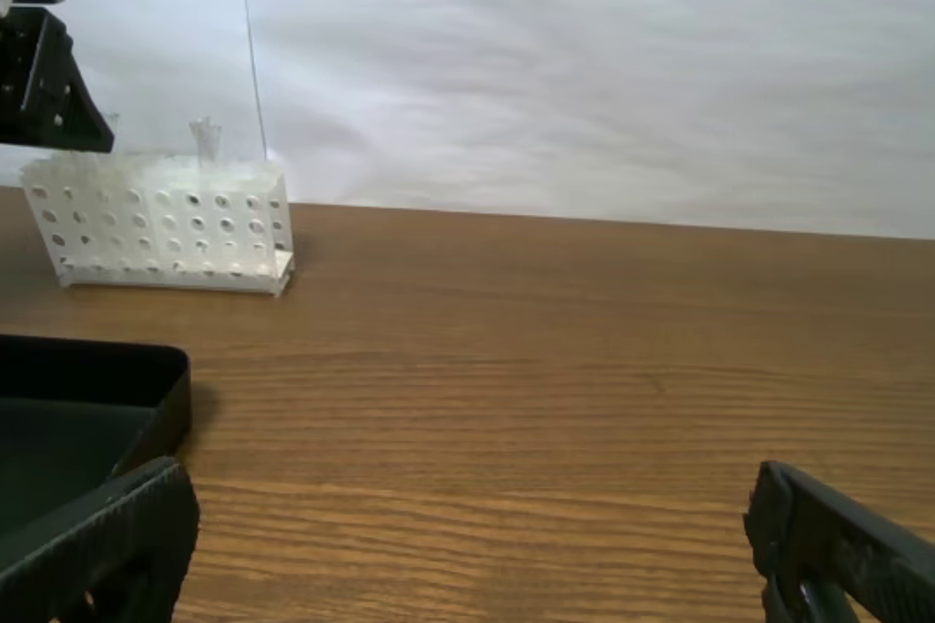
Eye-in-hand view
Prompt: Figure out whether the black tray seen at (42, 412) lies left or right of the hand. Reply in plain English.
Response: Left, as far as I can tell.

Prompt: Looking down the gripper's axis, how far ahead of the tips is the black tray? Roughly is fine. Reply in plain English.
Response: 19 cm from the fingertips.

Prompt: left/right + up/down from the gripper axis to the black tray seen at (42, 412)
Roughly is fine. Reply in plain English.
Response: Go 26 cm to the left and 13 cm down.

